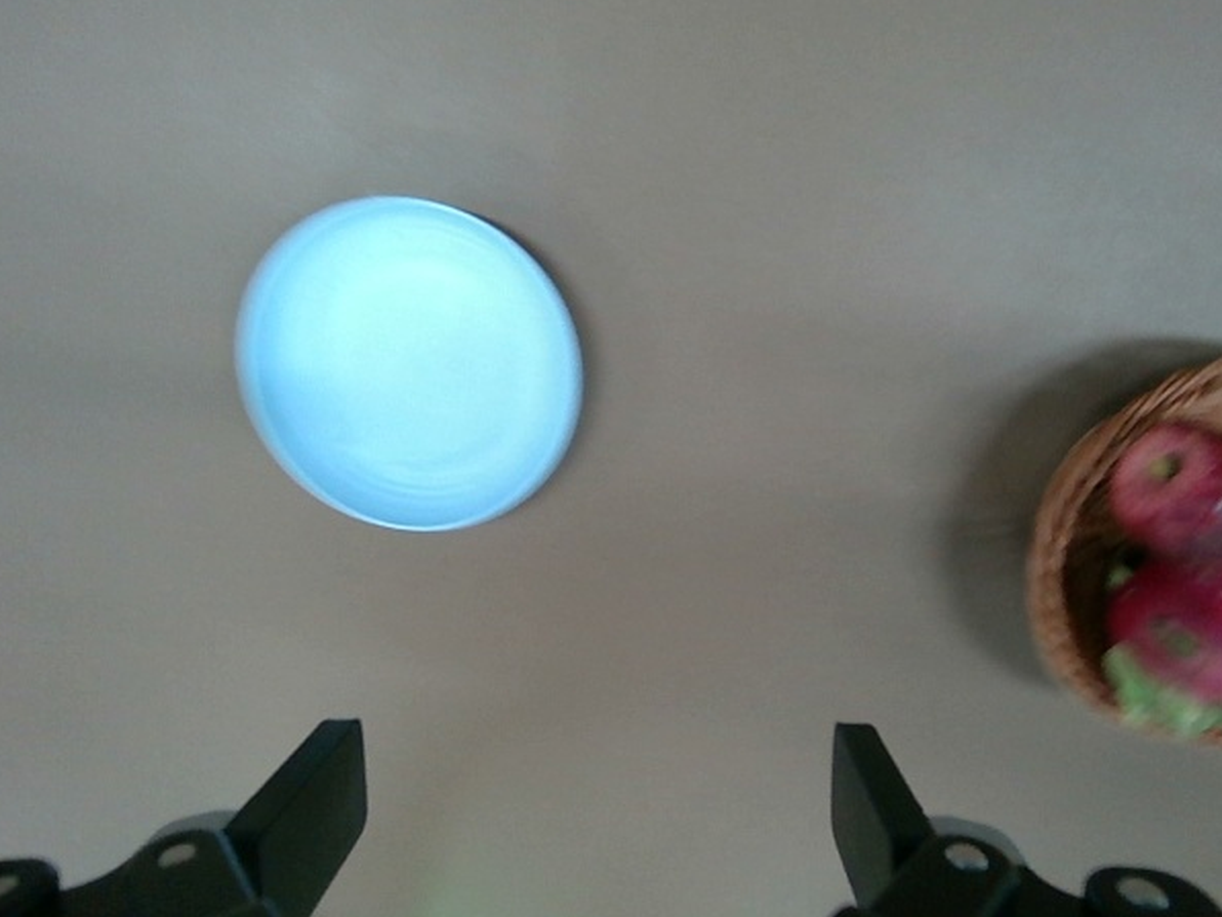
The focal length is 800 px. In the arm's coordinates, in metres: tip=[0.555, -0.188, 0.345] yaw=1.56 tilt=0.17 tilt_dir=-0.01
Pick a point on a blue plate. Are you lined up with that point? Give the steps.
Blue plate: pixel (411, 362)
Where the gripper would land: (631, 427)
Error right in the image ~ -0.133 m
Error up in the image ~ 0.044 m
Image right, in the arm's axes = (cos(yaw), sin(yaw)) = (cos(1.56), sin(1.56)) = (0.011, 1.000)
Image up, in the arm's axes = (-sin(yaw), cos(yaw)) = (-1.000, 0.011)
Move = error right * image right + error up * image up = -0.133 * (0.011, 1.000) + 0.044 * (-1.000, 0.011) = (-0.045, -0.133) m
New position = tip + move = (0.555, -0.188) + (-0.045, -0.133) = (0.510, -0.321) m
Length of the move = sqrt((-0.045)**2 + (-0.133)**2) = 0.140 m
Lined up (within 0.02 m)? 0.140 >= 0.02, so no
